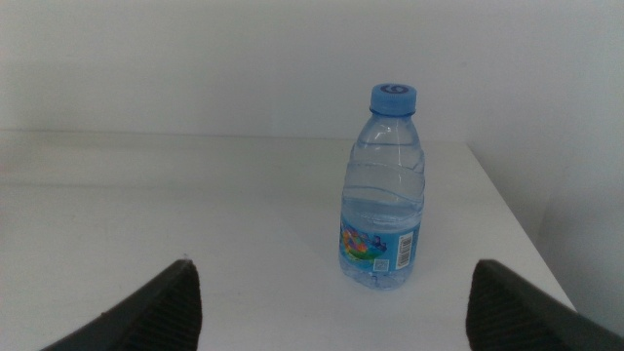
Estimate the true distance between the surface at x=32, y=312 and the surface at x=435, y=20. Measure in m. Digits only.
Answer:
0.529
How far off is the surface at x=5, y=125 from whoever took this picture? Measure in m. Digits only.
Answer:
0.649
For this image, determine the depth of the surface at x=32, y=312. Measure in m. Digits only.
Answer:
0.340
What distance separates the surface at x=100, y=52 from the camera? Measure in m. Digits only.
Answer:
0.593
Measure the surface at x=431, y=44 to the surface at x=5, y=125, straight line. Measure in m. Digits only.
Answer:
0.618
Depth reading at the surface at x=435, y=20? Measure in m. Digits only.
Answer:
0.564
Give me the depth of the surface at x=606, y=292. Measure in m. Digits only.
Answer:
0.526
